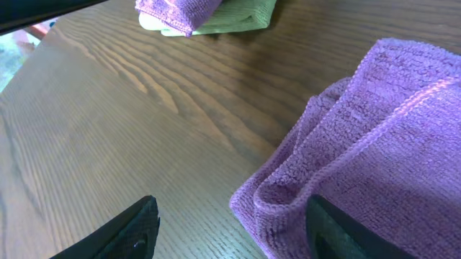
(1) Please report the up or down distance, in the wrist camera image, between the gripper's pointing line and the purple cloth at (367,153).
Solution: up 1.5 cm
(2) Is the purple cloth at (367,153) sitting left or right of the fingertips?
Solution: right
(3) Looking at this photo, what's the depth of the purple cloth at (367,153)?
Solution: roughly 10.9 cm
